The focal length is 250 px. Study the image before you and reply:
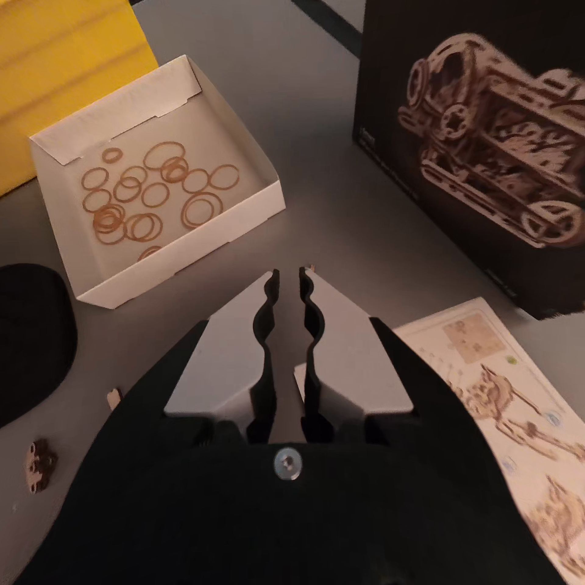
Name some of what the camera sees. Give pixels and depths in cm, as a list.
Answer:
- matte grey tabletop (303,104): 24.5 cm

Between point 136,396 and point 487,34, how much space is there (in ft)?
0.605

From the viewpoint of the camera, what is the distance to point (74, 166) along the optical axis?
0.836 ft

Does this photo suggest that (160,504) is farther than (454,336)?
No

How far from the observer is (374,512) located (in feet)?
0.143

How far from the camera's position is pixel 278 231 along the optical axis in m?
0.207

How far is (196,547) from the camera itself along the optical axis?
0.040 m

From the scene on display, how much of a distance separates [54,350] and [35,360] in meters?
0.012

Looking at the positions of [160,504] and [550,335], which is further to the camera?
[550,335]

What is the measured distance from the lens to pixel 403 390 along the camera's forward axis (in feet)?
0.225

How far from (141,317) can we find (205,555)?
0.193 metres

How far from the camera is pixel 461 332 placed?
0.163 meters

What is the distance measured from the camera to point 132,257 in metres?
0.214

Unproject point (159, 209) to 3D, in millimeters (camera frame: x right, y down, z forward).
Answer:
(-122, -77, 227)

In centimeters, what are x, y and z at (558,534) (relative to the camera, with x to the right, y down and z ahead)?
(12.9, 11.7, 11.9)

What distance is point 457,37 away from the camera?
109 mm

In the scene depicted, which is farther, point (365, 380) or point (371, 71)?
point (371, 71)

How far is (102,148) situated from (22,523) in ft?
1.050
